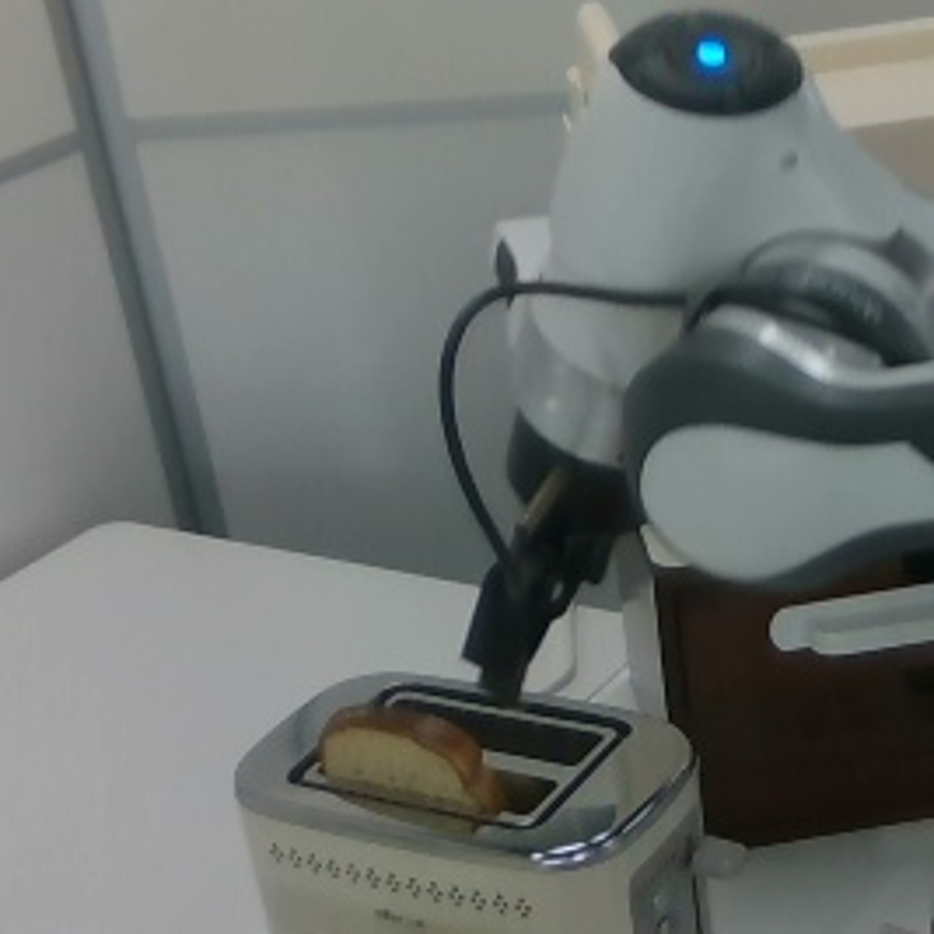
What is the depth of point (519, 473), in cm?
93.8
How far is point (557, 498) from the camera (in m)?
0.928
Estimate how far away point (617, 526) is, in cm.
94.3
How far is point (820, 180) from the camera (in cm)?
78.2
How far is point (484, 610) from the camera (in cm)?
95.2
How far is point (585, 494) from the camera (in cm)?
92.2
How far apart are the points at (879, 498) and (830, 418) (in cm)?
3.3
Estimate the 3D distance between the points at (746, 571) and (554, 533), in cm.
19.3
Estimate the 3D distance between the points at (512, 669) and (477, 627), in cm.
2.5
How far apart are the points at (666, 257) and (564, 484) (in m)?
0.144
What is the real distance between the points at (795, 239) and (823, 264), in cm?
2.3
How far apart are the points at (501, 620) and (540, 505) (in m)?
0.055
